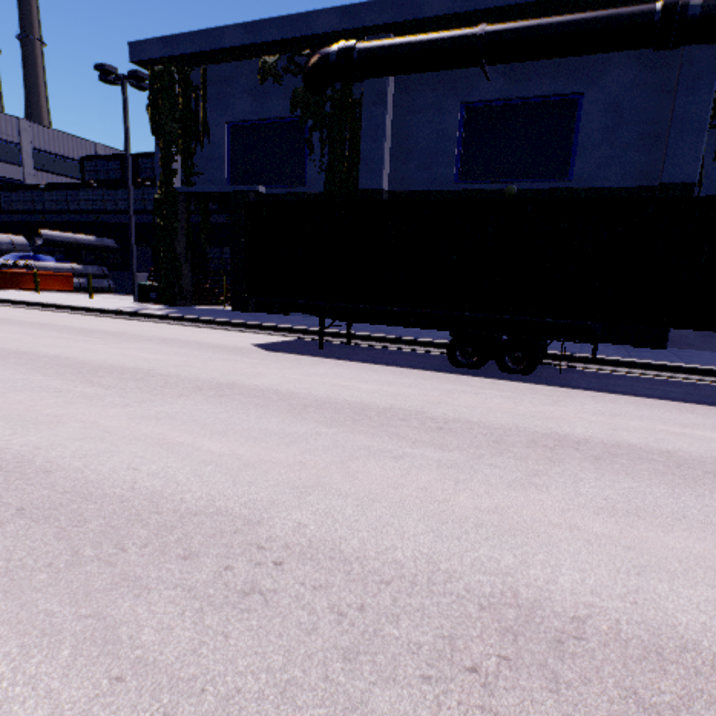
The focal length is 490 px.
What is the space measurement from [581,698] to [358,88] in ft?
67.7

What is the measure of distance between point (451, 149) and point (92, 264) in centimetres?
3164

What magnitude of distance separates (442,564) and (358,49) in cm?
1828

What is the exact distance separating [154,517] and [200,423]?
236 cm

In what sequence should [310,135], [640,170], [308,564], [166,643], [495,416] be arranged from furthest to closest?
1. [310,135]
2. [640,170]
3. [495,416]
4. [308,564]
5. [166,643]

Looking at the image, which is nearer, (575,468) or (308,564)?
(308,564)

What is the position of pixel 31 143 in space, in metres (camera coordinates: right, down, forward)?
(-31.39, -20.37, 51.20)

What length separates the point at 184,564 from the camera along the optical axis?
9.27 ft

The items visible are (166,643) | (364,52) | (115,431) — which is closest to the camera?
(166,643)

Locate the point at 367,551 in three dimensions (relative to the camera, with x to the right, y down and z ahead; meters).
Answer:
(0.06, 1.25, 3.04)

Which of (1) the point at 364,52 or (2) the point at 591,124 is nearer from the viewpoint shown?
(2) the point at 591,124

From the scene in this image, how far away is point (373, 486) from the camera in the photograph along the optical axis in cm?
408

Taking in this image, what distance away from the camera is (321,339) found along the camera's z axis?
12.8 m

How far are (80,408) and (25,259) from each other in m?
36.3

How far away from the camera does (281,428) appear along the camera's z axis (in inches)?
223

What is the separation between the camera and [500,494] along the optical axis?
4017mm

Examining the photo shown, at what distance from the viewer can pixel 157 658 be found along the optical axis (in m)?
2.09

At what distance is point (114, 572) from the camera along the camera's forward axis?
2.73m

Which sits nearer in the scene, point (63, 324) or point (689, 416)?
point (689, 416)

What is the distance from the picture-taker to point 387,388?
8243 mm

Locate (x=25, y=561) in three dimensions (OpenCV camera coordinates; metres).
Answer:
(-1.90, 1.18, 2.81)

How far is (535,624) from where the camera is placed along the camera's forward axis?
2374mm

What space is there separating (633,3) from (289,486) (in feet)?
59.4
